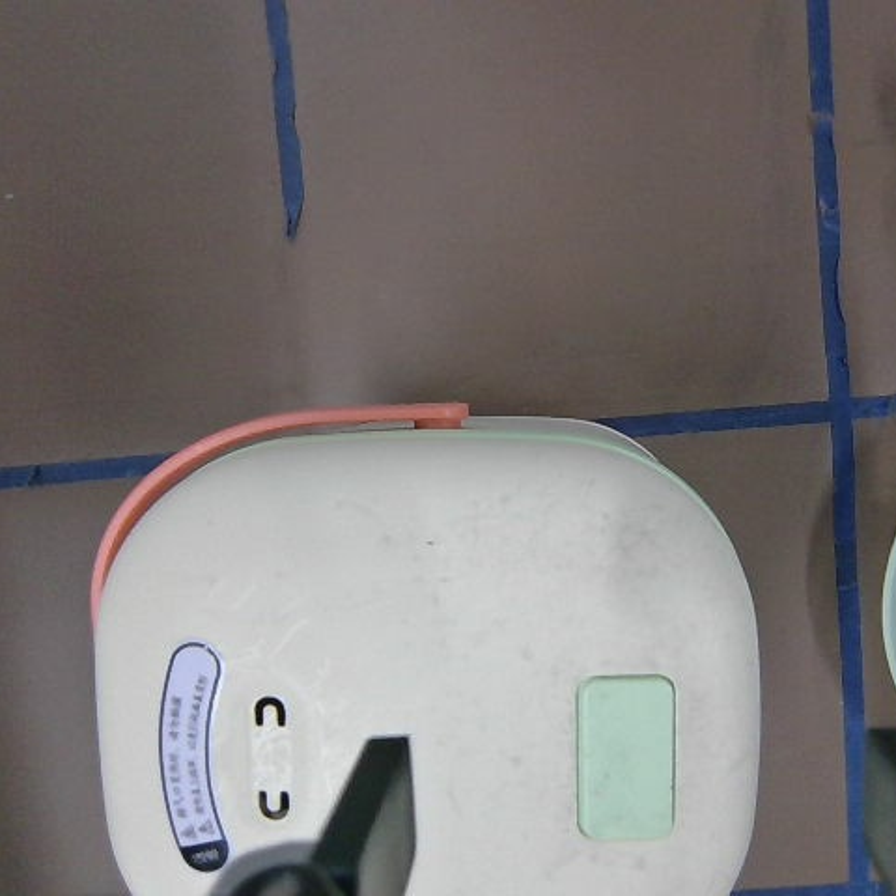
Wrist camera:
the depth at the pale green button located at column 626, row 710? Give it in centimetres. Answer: 22.9
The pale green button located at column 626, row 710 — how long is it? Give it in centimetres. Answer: 4.5
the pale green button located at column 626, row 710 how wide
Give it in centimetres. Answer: 2.6
